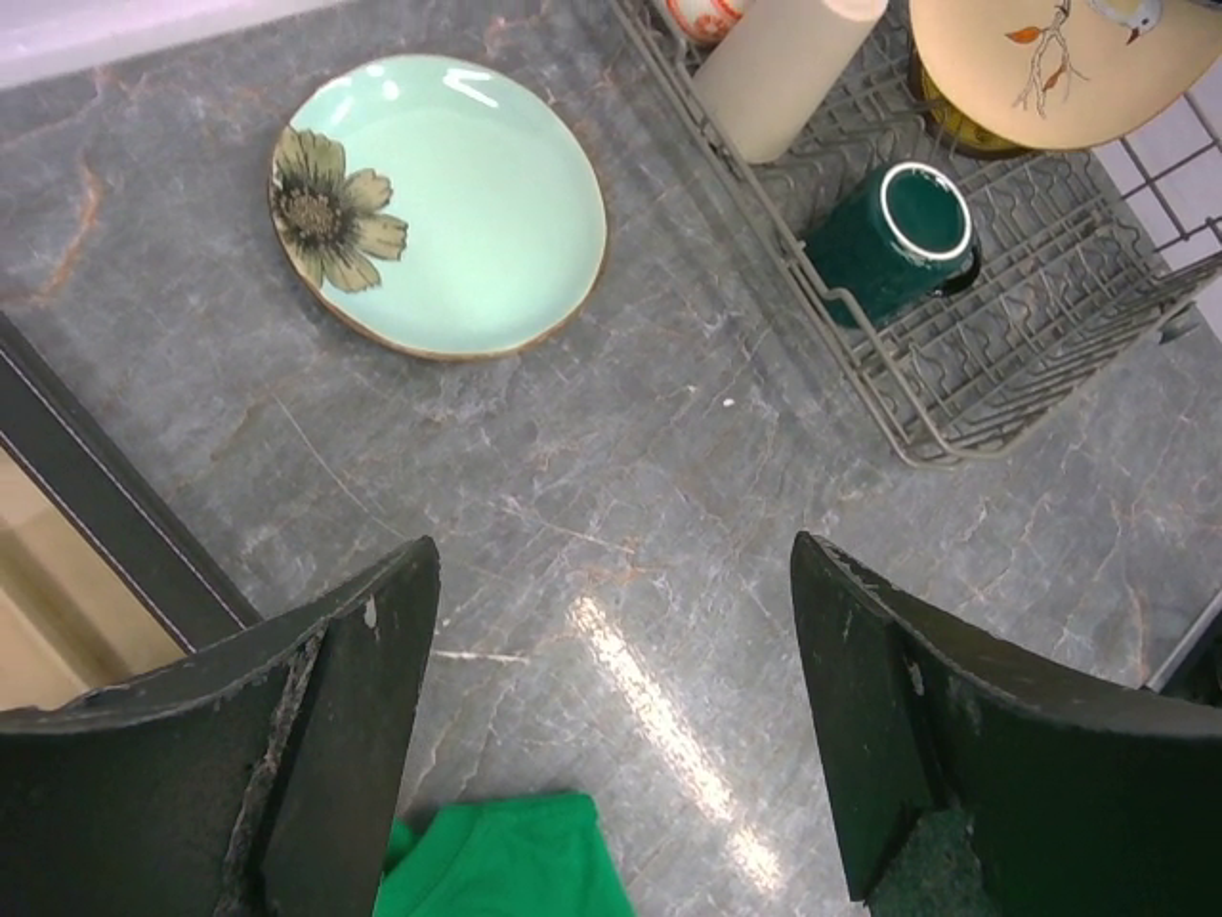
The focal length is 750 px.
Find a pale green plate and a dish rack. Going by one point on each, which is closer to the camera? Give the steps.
Pale green plate: pixel (440, 214), depth ≈ 45.5 cm
Dish rack: pixel (965, 373), depth ≈ 57.4 cm
Depths: 45.5 < 57.4
Closer to the camera: pale green plate
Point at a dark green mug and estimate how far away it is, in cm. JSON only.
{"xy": [898, 243], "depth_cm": 45.9}
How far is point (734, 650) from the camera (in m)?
0.460
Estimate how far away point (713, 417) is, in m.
0.494
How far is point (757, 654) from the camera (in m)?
0.464
